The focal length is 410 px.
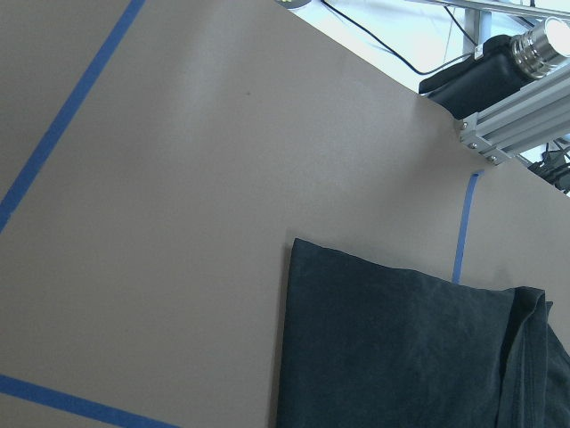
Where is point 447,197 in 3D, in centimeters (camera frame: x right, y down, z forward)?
(18.3, -2.1, 46.7)

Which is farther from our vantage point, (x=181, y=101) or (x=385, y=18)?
(x=385, y=18)

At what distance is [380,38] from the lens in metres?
0.64

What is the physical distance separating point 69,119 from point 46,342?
0.16m

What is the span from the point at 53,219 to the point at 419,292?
1.074ft

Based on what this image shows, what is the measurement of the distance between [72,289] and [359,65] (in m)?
0.36

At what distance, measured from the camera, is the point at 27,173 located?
295 mm

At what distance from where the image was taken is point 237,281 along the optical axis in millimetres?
341

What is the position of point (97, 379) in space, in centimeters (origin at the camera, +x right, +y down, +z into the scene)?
(-12.9, 11.2, 28.3)

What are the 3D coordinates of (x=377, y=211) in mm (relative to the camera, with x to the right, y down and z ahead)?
(93, -5, 421)

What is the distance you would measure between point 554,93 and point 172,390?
0.43m

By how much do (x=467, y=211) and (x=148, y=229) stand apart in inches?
13.81

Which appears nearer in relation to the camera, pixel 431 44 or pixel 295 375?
pixel 295 375

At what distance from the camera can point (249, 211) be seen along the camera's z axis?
0.36 m

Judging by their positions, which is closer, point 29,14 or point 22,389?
point 22,389

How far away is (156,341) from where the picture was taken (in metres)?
0.30

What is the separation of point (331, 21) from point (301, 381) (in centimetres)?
49.7

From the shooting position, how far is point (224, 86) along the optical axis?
379mm

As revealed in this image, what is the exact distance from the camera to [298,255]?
0.36 metres

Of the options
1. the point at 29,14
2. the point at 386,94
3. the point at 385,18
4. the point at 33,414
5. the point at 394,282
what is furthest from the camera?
the point at 385,18

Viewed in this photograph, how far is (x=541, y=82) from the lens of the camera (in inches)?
16.18

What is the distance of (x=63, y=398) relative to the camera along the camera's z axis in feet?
0.90

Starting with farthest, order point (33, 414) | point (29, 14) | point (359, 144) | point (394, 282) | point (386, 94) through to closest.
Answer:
point (386, 94), point (359, 144), point (394, 282), point (29, 14), point (33, 414)
